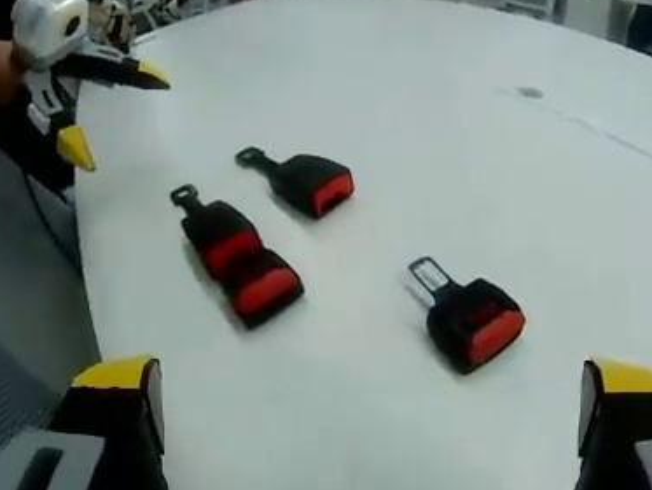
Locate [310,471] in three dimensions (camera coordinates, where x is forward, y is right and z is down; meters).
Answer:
(0.184, -0.011, 0.130)

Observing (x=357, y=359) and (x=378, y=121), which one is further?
(x=378, y=121)

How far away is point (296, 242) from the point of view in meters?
0.323

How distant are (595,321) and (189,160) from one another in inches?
18.67

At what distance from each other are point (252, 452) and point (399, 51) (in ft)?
2.378

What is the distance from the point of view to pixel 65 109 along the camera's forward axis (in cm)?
28.2

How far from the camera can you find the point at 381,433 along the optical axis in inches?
7.75

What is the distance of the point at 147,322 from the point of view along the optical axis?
27.2 cm

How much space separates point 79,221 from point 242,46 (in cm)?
65.5

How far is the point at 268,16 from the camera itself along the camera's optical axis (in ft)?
3.548

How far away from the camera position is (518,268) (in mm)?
270

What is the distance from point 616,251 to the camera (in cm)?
26.3

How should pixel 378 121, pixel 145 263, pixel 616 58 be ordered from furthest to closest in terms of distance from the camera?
pixel 616 58 → pixel 378 121 → pixel 145 263

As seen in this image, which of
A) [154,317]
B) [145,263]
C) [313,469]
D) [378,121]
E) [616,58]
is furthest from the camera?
[616,58]

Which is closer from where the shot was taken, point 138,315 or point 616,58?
point 138,315

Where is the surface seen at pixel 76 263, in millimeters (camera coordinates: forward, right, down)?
(341, -276, 26)

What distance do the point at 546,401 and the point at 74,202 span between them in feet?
1.826

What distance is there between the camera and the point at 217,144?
0.471 meters

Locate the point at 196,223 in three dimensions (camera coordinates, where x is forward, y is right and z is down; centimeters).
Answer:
(30.4, -11.1, -1.7)

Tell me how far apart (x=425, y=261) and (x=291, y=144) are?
245 mm

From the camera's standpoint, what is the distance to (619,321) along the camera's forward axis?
0.704 ft

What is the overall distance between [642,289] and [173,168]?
0.526 m

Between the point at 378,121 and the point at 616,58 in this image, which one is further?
the point at 616,58
